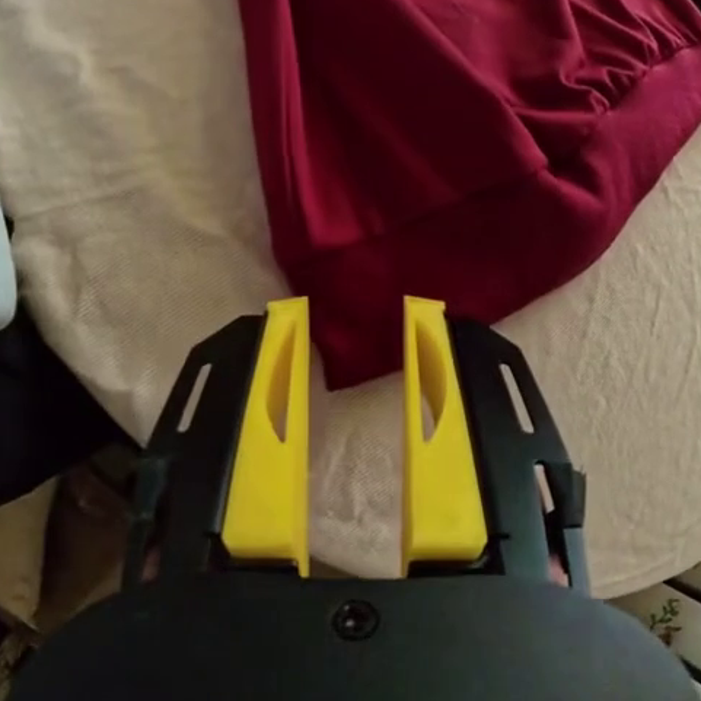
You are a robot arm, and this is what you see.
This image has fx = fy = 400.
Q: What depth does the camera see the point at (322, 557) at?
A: 18.3 cm.
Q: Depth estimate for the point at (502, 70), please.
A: 17.9 cm.
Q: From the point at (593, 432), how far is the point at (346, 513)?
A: 14.6 cm.
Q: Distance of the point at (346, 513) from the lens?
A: 18.2 cm.
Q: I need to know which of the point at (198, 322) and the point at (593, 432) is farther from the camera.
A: The point at (593, 432).
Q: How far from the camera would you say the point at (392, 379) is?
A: 18.3 cm.
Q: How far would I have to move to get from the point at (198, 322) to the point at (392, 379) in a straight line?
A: 8.9 cm.
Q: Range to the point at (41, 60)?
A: 13.8 cm.
